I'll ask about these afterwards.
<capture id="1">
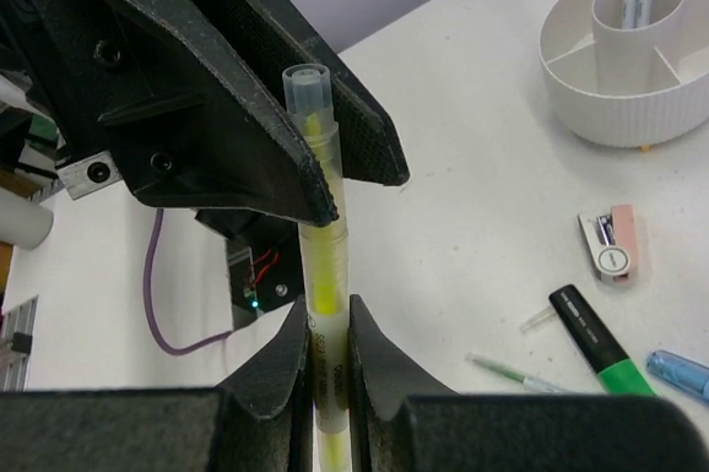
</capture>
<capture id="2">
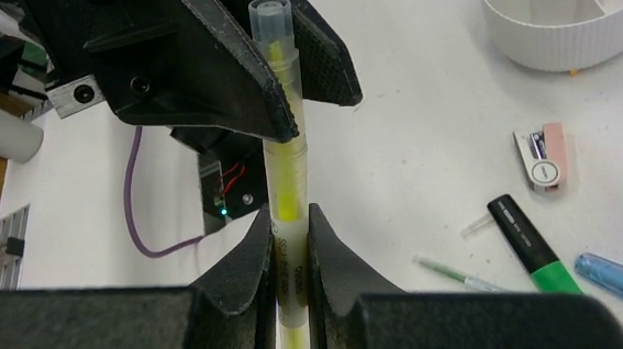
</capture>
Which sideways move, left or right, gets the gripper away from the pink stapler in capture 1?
left
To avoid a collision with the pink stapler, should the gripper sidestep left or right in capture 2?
left
